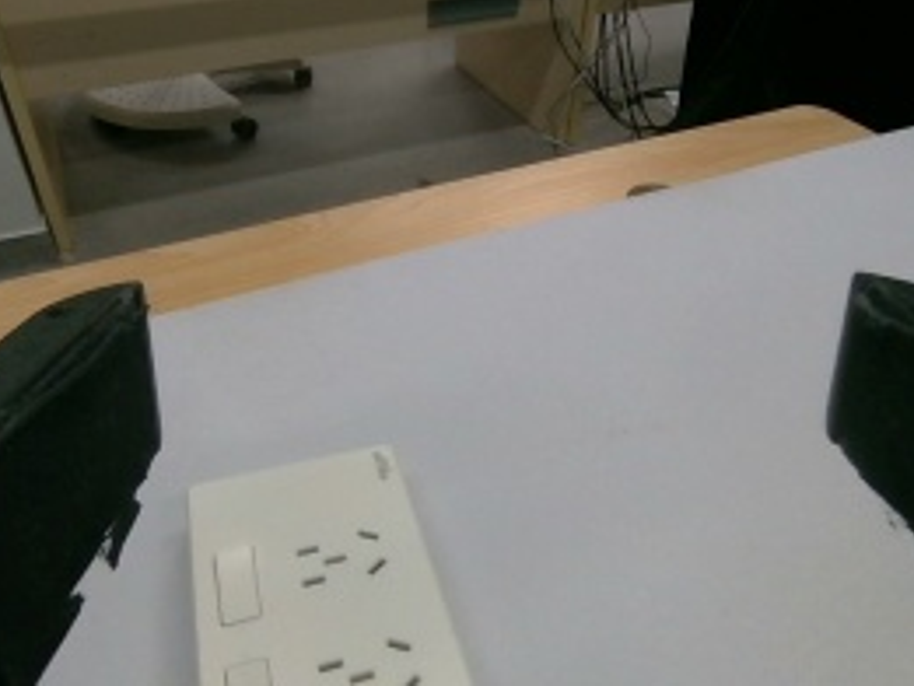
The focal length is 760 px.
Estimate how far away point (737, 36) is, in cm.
143.4
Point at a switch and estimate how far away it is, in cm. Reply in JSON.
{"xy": [239, 607], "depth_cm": 26.4}
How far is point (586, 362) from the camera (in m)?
0.401
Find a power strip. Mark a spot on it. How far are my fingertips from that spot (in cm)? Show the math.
Where the fingertips would meet: pixel (478, 317), depth ≈ 11.4 cm
Power strip: pixel (323, 614), depth ≈ 26.3 cm
Ahead = object depth - fingertip depth = 26.3 - 11.4 = 14.9 cm
Right of the fingertips ≈ -4.1 cm
Down from the fingertips ≈ 11.3 cm
Distance = sqrt(ahead^2 + right^2 + down^2) = sqrt(14.9^2 + (-4.1)^2 + 11.3^2) = 19.1 cm
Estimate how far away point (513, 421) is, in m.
0.367
